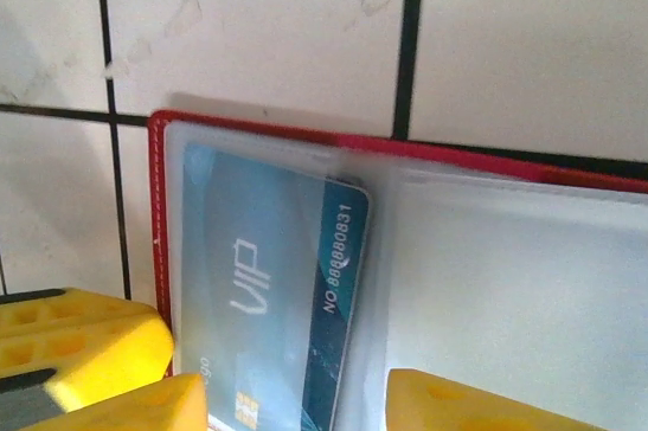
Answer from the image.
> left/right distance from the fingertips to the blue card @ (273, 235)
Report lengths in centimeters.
left by 0.5
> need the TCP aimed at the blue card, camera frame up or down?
up
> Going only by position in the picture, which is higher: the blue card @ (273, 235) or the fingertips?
the blue card @ (273, 235)
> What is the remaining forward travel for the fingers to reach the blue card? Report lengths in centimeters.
3.4
